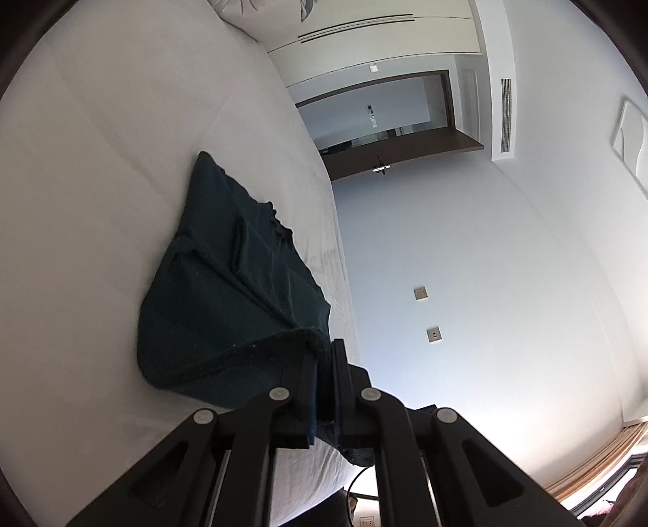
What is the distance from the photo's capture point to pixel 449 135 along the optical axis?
2167 mm

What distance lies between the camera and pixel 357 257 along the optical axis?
200.5cm

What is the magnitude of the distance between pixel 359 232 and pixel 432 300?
858 millimetres

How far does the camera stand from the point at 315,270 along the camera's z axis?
71.5 cm

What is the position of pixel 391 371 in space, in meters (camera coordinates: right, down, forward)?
(0.447, 0.613, 1.534)

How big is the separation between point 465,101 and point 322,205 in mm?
2621

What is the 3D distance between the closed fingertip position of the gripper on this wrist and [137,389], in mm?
167

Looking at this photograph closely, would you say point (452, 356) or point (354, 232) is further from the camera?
point (354, 232)

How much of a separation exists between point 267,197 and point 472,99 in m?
2.909

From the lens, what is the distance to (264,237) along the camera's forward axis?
0.441m

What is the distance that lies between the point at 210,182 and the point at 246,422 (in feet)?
1.055

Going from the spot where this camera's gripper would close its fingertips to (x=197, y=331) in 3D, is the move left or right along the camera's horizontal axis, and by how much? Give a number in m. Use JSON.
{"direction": "left", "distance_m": 0.131}

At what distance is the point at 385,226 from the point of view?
2.052 meters

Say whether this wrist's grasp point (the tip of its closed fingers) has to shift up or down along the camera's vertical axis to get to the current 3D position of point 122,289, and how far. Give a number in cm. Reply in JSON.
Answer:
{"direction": "up", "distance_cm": 2.6}

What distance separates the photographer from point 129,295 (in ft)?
0.551

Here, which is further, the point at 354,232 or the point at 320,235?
the point at 354,232

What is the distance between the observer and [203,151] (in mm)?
298

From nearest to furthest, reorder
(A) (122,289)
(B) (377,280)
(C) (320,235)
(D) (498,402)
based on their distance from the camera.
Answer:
(A) (122,289) < (C) (320,235) < (D) (498,402) < (B) (377,280)

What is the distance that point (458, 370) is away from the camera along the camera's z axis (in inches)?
54.22

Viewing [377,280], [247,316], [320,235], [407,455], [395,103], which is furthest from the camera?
[395,103]

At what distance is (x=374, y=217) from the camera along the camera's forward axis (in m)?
2.134

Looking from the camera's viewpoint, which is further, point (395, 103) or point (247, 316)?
point (395, 103)

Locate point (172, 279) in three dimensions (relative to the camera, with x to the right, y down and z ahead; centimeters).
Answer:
(-15.1, 0.0, 21.3)

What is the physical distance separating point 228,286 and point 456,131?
119.35 inches

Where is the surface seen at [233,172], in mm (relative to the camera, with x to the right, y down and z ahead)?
(-164, -193, 398)

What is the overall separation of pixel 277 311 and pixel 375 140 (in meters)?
4.064

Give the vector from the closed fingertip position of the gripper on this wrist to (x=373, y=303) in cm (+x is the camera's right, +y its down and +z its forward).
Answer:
(36.2, 13.9, 165.5)
